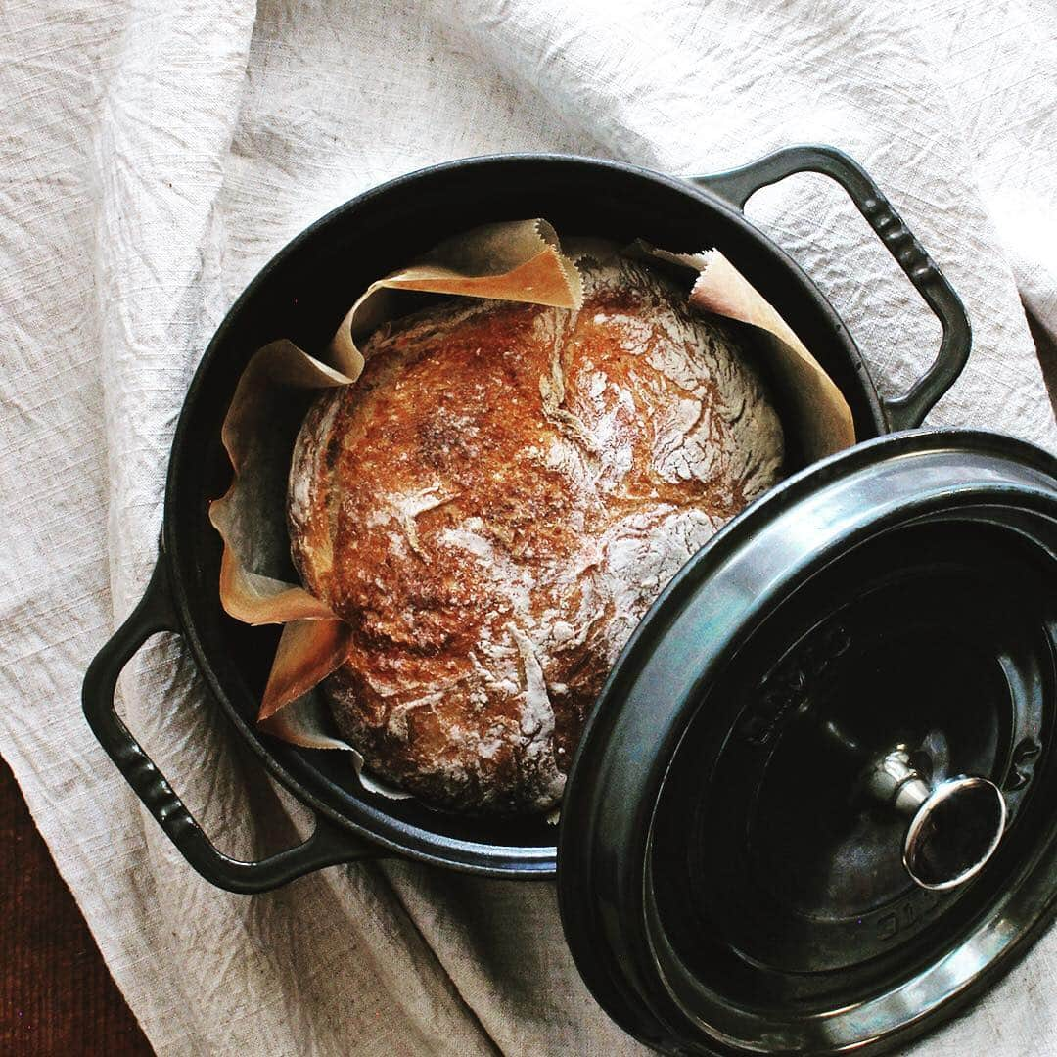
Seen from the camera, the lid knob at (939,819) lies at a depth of 52.6 cm.
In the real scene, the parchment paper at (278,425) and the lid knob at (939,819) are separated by 26.0 cm, point to point.
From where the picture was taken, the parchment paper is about 61.4 cm away.
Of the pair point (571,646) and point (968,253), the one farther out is point (968,253).
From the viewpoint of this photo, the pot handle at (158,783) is 56.6 cm away.
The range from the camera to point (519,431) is 57.5 cm.
